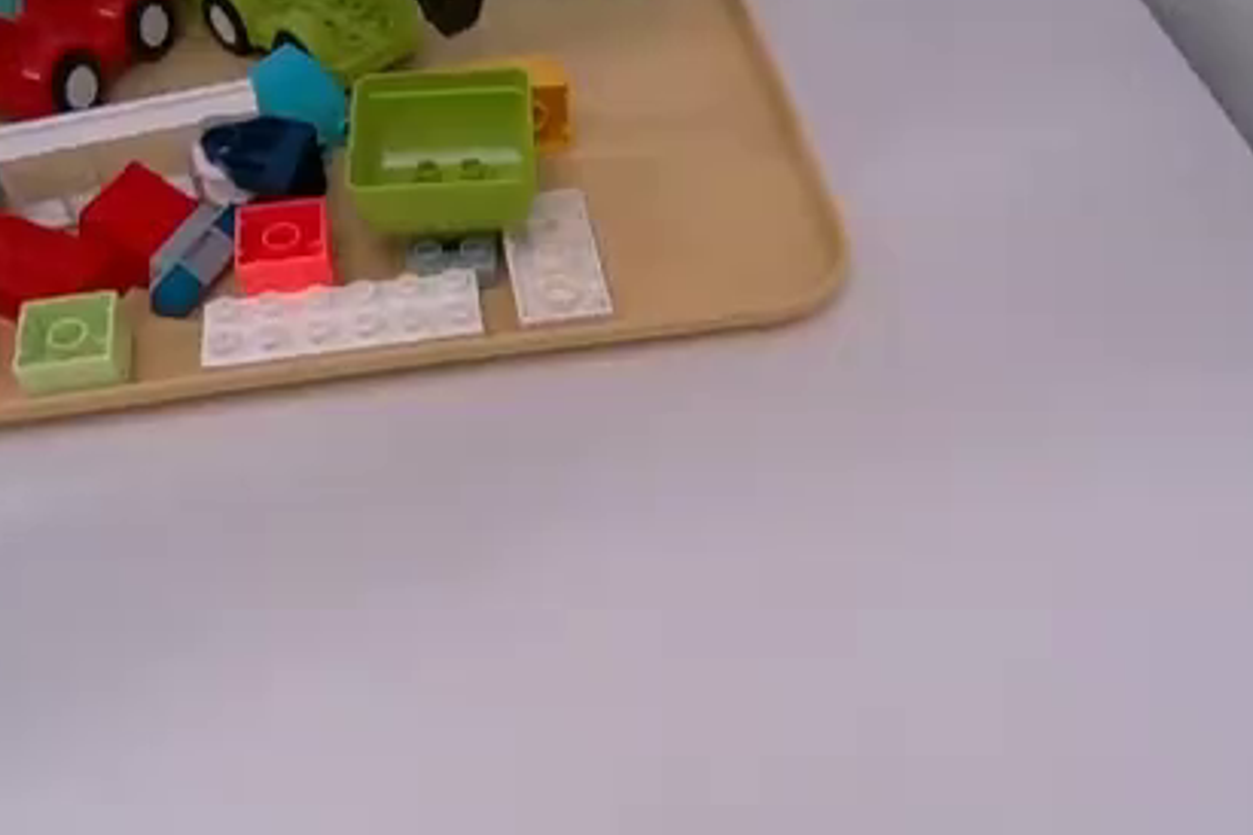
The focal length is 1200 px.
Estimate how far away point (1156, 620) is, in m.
0.35
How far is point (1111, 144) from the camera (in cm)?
47.7
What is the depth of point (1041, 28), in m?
0.52
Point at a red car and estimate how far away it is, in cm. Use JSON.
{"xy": [92, 22], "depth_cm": 49.9}
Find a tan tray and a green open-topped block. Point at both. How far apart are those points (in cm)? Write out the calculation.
Tan tray: at (690, 159), depth ≈ 47.3 cm
Green open-topped block: at (437, 138), depth ≈ 44.3 cm
Difference in the image plane ≈ 9.7 cm
Depth difference = 47.3 − 44.3 = 3.0 cm
Straight-line distance = √(difference in the image plane² + depth difference²) = √(9.7² + 3.0²) = 10.2 cm
